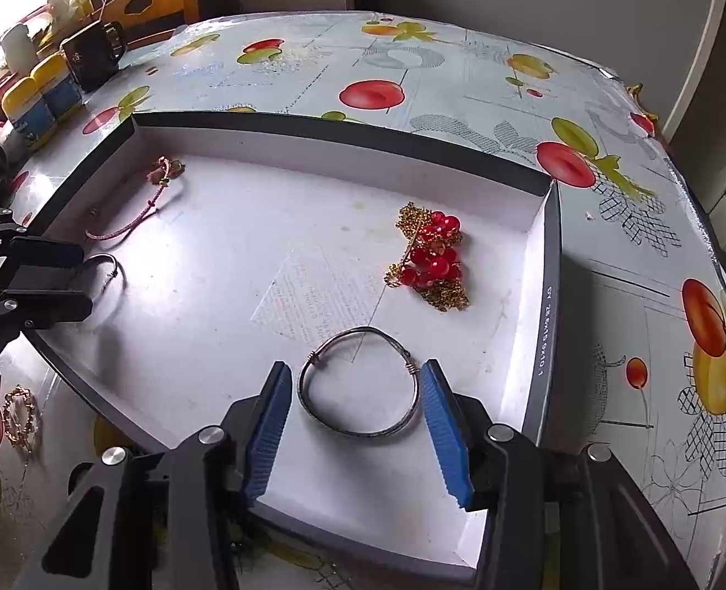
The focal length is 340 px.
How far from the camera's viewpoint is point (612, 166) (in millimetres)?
212

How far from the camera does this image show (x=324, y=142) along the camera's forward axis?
0.17 metres

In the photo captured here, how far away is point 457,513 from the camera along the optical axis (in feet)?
0.35

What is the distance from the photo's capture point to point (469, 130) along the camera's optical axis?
22.4 centimetres

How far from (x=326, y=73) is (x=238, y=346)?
0.888 ft

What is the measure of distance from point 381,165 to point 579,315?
131 mm

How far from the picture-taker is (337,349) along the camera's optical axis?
14.0 cm

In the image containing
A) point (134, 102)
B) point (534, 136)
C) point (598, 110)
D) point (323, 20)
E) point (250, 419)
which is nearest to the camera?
point (250, 419)

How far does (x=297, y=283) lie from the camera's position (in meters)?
0.16

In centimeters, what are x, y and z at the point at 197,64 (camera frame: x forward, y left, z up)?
(32.4, 21.0, 29.5)

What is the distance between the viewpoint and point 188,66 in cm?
32.7

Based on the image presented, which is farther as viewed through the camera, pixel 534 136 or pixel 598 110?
pixel 598 110

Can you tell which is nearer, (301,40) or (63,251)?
(63,251)

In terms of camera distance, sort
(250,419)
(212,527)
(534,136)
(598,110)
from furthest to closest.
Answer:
(598,110)
(534,136)
(250,419)
(212,527)

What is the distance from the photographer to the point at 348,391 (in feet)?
0.43

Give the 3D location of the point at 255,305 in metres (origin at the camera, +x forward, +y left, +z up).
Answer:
(0.151, 0.049, -0.005)

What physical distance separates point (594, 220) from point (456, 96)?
15.7 cm

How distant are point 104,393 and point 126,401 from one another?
1.7 cm

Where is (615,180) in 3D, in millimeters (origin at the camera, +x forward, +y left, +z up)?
(203, -201, 88)

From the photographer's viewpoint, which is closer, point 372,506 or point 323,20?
point 372,506

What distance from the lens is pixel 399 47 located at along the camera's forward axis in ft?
1.03

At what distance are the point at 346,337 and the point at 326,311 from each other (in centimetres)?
1.5

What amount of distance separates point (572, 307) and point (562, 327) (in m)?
0.01
